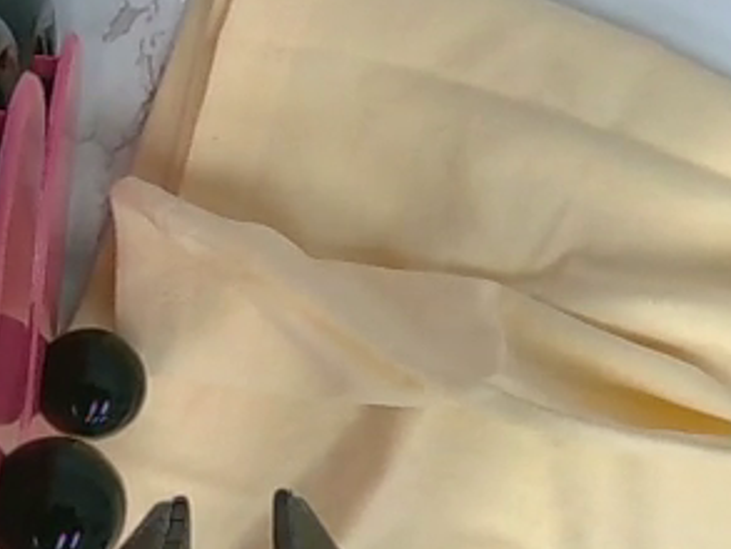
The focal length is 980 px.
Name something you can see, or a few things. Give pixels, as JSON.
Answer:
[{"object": "yellow shirt", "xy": [600, 445]}]

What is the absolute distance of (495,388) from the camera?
0.269m

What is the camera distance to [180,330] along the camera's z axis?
0.903ft

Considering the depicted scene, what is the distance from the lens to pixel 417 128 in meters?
0.275

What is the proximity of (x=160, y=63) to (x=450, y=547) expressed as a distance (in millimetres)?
184

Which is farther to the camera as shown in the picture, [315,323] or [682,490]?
[682,490]

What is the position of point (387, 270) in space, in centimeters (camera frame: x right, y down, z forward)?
(0.6, -0.1, 28.4)

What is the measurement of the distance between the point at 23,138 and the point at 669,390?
0.203m

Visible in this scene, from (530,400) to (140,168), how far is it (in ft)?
0.410

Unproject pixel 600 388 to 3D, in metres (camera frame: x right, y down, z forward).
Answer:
(0.068, 0.034, 0.296)

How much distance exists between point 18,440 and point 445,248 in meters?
0.131

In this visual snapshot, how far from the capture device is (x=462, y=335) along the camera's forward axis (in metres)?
0.277

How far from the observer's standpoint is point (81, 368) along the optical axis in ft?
0.819

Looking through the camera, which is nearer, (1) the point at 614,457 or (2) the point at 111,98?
(2) the point at 111,98

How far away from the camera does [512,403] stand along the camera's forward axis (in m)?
0.271

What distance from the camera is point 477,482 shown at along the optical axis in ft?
1.068

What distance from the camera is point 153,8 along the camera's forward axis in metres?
0.261

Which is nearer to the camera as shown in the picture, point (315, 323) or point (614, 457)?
point (315, 323)
